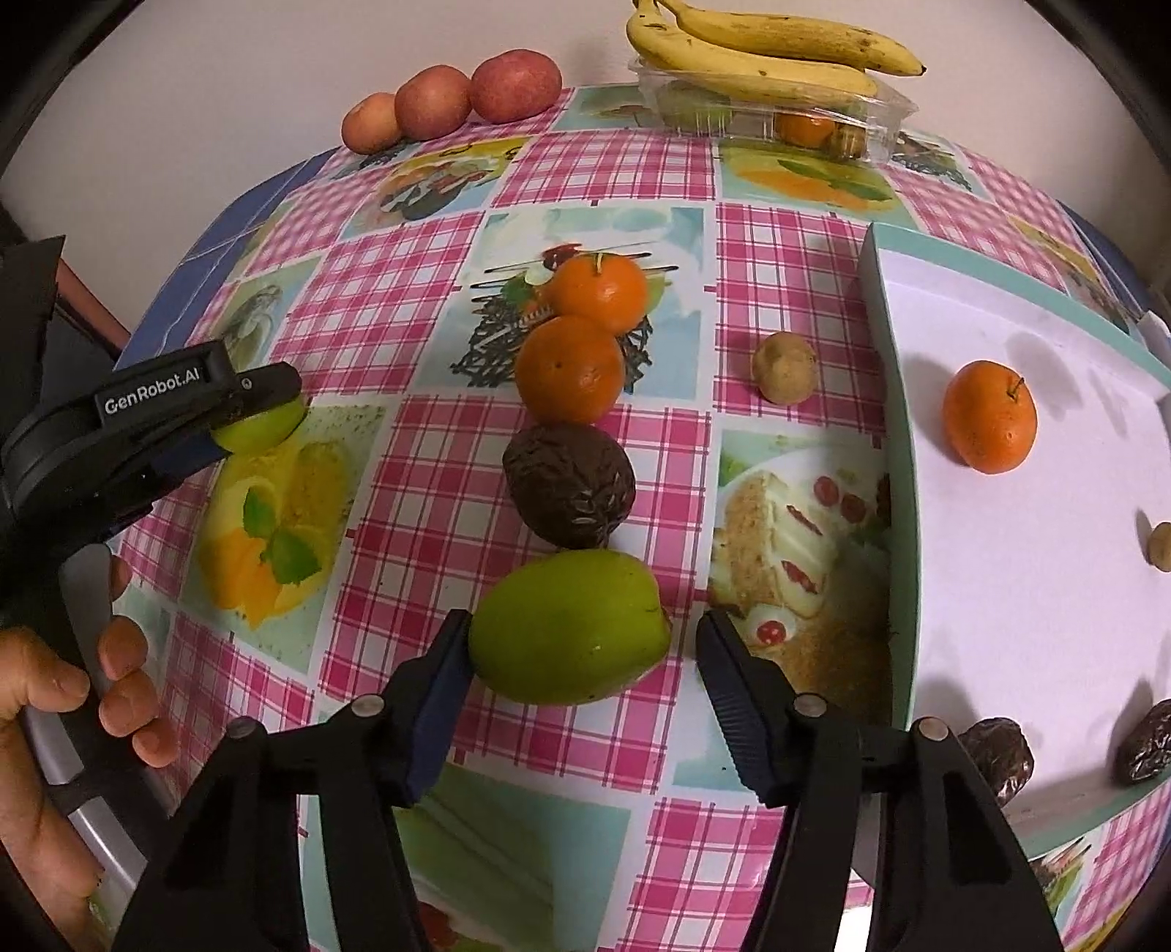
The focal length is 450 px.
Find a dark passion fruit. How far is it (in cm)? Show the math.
Location: (569, 485)
Opposite edges: (507, 485), (636, 485)
Size in the image = 636 − 507 = 129 px
Physical size ≈ 3.7 cm
Distance from the camera = focal length × physical size ÷ size in the image = 450 × 3.7 ÷ 129 = 12.9 cm
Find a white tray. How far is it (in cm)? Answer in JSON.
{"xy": [890, 469], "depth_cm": 12.2}
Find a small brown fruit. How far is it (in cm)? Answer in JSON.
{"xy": [785, 367], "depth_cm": 12.9}
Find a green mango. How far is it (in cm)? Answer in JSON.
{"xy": [569, 627], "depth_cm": 9.8}
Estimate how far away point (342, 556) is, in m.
0.15
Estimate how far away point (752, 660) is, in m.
0.09
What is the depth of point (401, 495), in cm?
16.0
